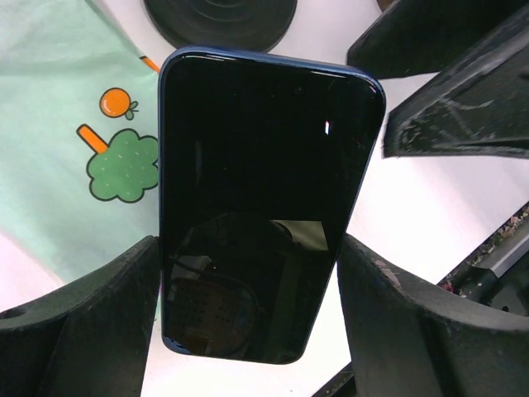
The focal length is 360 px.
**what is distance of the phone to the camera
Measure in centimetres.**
Roughly 13.1 centimeters

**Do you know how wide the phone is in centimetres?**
Roughly 6.9 centimeters

